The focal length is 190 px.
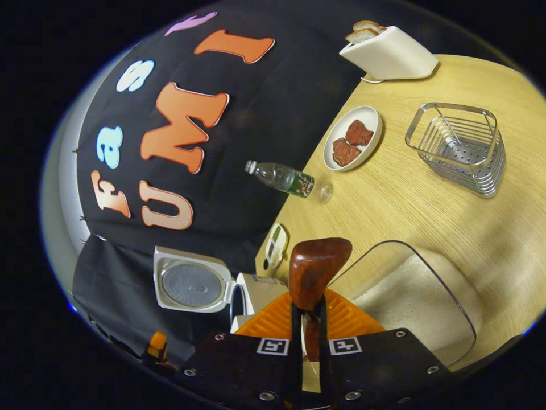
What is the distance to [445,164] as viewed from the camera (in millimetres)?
143

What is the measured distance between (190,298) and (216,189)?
1.670 ft

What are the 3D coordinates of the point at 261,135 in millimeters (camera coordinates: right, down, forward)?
(-50, -294, 642)

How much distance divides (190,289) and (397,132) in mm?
686

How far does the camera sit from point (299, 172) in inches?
16.31

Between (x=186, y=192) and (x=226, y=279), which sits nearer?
(x=226, y=279)

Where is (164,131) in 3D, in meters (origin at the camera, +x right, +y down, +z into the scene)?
(-0.444, -0.320, 0.572)

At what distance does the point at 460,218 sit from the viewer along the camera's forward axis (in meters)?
0.14

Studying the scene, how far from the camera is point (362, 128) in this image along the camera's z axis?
374mm

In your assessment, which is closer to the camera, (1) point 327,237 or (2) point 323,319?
(2) point 323,319

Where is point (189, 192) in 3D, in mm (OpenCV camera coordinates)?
(-382, -66, 770)

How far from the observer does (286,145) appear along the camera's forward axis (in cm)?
67.6

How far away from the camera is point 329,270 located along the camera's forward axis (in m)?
0.08

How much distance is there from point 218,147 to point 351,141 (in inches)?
19.02

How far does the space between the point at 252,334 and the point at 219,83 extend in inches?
28.58

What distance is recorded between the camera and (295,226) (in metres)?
0.60

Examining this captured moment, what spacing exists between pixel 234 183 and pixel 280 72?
53.4 centimetres

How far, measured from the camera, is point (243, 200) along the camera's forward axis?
32.77 inches

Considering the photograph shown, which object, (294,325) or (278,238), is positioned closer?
(294,325)

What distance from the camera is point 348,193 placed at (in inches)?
15.36

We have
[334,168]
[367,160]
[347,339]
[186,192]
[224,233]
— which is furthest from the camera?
[224,233]

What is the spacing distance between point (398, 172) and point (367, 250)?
6.78 inches

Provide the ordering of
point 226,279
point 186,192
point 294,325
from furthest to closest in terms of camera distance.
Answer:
point 186,192, point 226,279, point 294,325
